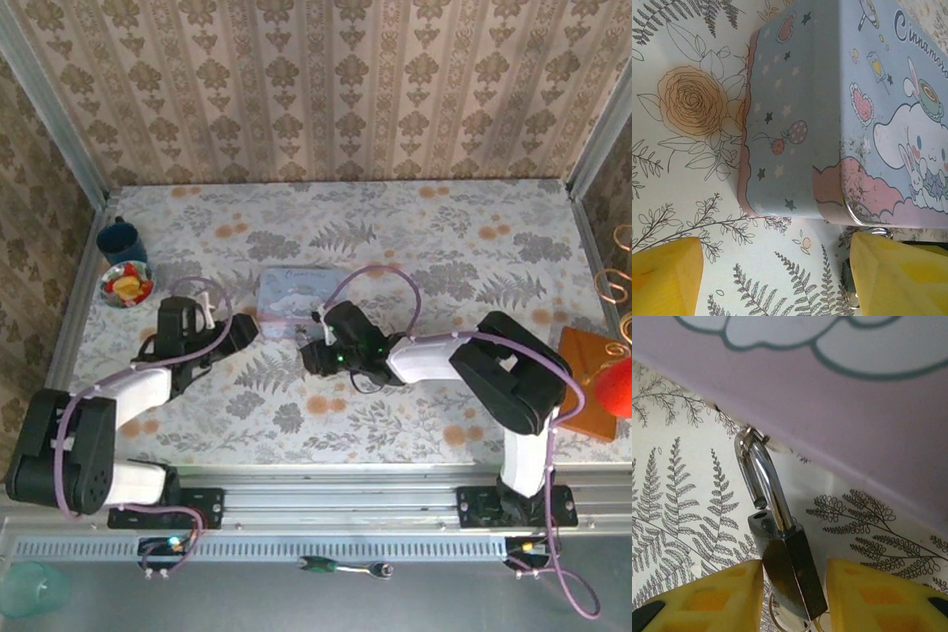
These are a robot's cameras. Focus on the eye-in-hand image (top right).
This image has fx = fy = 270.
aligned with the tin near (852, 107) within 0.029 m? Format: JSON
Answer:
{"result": false}
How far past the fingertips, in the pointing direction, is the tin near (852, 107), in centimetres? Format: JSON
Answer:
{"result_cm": 3.9}
